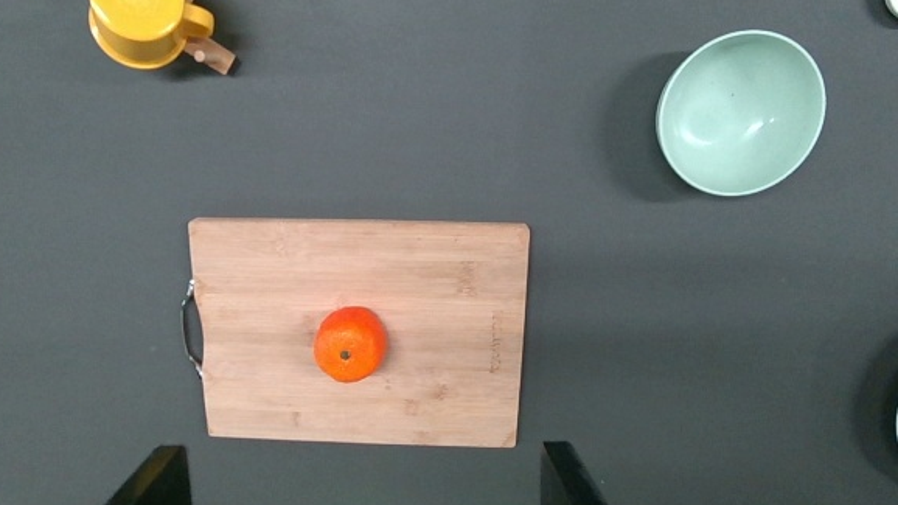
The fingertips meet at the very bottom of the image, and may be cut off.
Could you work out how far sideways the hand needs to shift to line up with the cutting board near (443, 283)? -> 2 inches right
